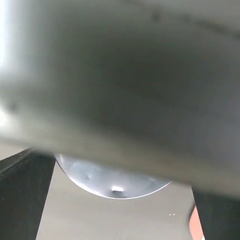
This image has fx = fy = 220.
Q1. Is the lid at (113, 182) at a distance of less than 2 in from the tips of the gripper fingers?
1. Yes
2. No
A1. 1.

